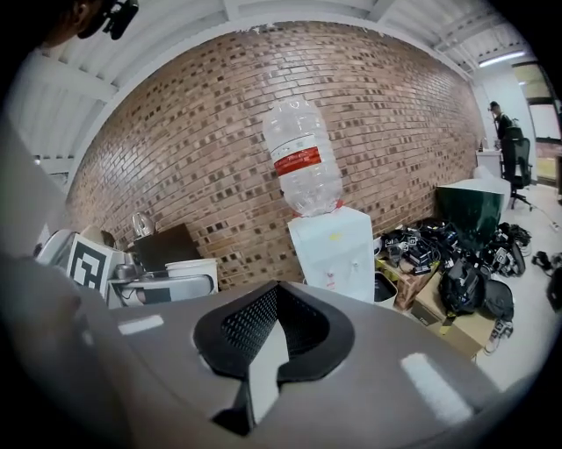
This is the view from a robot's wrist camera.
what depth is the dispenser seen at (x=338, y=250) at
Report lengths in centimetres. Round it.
I'd say 44 cm.

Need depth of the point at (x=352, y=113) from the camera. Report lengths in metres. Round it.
Roughly 0.68 m from the viewpoint.

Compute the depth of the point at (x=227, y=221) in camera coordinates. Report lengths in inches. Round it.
Close to 32 in.

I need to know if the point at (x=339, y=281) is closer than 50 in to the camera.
Yes.

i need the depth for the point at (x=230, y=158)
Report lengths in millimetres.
726 mm.

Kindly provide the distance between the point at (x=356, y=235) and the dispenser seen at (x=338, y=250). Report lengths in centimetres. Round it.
It comes to 8 cm.

